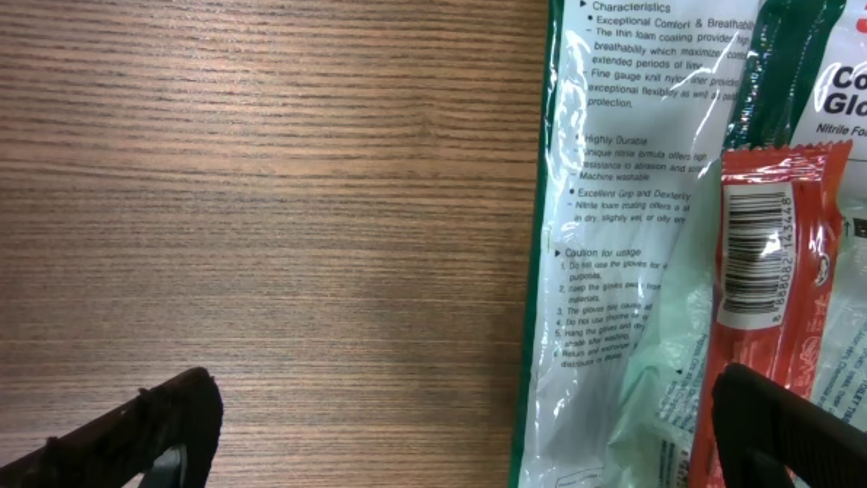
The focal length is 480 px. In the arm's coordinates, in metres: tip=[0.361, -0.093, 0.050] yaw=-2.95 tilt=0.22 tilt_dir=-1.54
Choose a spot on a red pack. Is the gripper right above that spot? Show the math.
Red pack: at (781, 217)
Where the gripper would land: (459, 287)
Gap right in the picture ≈ 0.068 m
Gap up in the picture ≈ 0.034 m
Picture right, in the arm's axes = (cos(yaw), sin(yaw)) = (cos(-2.95), sin(-2.95)) = (-0.982, -0.190)
Picture up, in the arm's axes = (-sin(yaw), cos(yaw)) = (0.190, -0.982)
Move = gap right × picture right + gap up × picture up = 0.068 × (-0.982, -0.190) + 0.034 × (0.190, -0.982) = (-0.060, -0.046) m
Target = tip + move = (0.361, -0.093) + (-0.060, -0.046) = (0.301, -0.139) m
Length of the move = √((-0.060)² + (-0.046)²) = 0.076 m
Lined up (within 0.02 m)? 0.076 ≥ 0.02, so no
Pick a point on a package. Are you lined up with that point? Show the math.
Package: at (652, 22)
Where the gripper would land: (459, 287)
Gap right in the picture ≈ 0.051 m
Gap up in the picture ≈ 0.079 m
Picture right, in the arm's axes = (cos(yaw), sin(yaw)) = (cos(-2.95), sin(-2.95)) = (-0.982, -0.190)
Picture up, in the arm's axes = (-sin(yaw), cos(yaw)) = (0.190, -0.982)
Move = gap right × picture right + gap up × picture up = 0.051 × (-0.982, -0.190) + 0.079 × (0.190, -0.982) = (-0.035, -0.087) m
Target = tip + move = (0.361, -0.093) + (-0.035, -0.087) = (0.326, -0.180) m
Length of the move = √((-0.035)² + (-0.087)²) = 0.094 m
Lined up (within 0.02 m)? 0.094 ≥ 0.02, so no
